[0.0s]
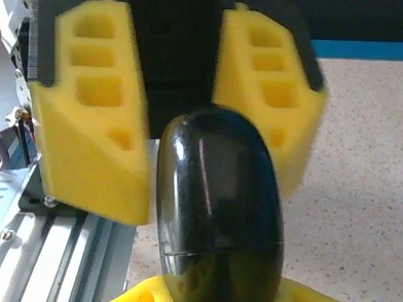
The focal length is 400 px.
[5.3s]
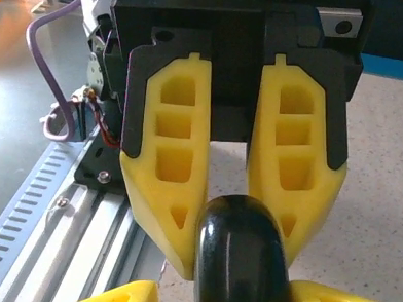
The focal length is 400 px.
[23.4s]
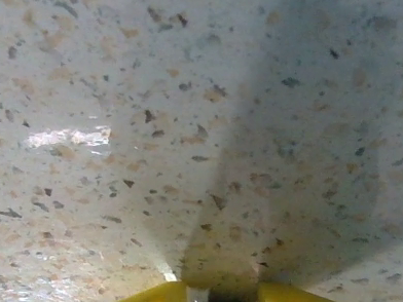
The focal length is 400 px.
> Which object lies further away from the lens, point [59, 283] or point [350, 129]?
Point [59, 283].
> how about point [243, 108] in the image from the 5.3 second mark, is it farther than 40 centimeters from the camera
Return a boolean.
False
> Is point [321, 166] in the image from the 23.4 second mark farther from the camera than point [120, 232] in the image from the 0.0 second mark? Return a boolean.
False
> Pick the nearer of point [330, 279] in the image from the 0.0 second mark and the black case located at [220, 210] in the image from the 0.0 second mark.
The black case located at [220, 210] in the image from the 0.0 second mark.
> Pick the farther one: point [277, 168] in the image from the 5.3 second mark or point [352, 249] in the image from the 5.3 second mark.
Point [352, 249] in the image from the 5.3 second mark.
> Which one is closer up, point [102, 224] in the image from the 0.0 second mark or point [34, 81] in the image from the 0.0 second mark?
Point [34, 81] in the image from the 0.0 second mark.
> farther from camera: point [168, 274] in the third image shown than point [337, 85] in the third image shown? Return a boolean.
True
